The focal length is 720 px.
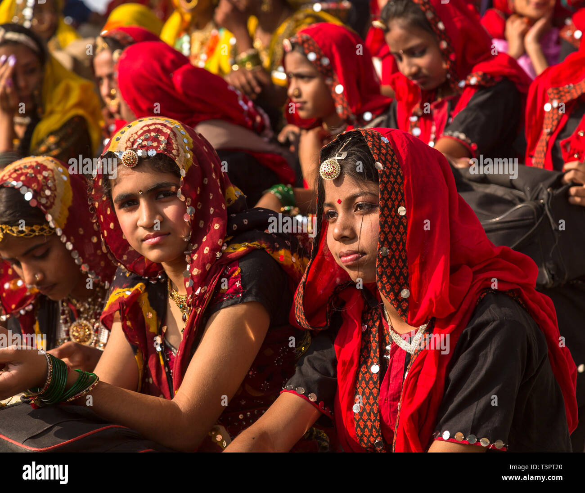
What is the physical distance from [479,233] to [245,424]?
936mm

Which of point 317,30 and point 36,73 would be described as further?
point 36,73

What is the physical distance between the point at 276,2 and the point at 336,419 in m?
3.67

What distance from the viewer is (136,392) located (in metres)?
2.04

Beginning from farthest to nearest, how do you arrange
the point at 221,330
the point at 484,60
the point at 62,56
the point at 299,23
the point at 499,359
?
the point at 62,56, the point at 299,23, the point at 484,60, the point at 221,330, the point at 499,359

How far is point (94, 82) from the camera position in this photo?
5.90 m

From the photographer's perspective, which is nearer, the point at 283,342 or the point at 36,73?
the point at 283,342

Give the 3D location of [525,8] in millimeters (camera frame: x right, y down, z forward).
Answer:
(1353, -1382, 4184)

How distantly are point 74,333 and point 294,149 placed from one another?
1.69m

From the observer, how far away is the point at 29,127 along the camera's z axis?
490cm

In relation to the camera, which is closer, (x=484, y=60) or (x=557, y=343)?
(x=557, y=343)

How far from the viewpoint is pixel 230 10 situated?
5.04 metres

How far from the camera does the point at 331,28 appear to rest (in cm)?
394

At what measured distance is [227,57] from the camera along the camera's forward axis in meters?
5.16

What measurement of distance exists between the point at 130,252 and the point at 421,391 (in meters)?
1.15

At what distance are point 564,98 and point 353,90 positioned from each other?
3.75 ft

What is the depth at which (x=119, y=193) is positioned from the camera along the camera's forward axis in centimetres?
228

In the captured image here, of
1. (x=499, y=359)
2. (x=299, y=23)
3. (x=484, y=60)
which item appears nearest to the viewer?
(x=499, y=359)

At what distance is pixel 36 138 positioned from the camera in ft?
15.9

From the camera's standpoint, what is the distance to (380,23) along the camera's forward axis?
11.6 ft

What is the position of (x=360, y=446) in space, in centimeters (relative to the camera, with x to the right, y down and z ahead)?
(19, 57, 205)

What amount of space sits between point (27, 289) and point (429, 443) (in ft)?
6.41

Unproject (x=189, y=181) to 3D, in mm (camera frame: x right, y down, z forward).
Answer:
(-326, -205, 2285)
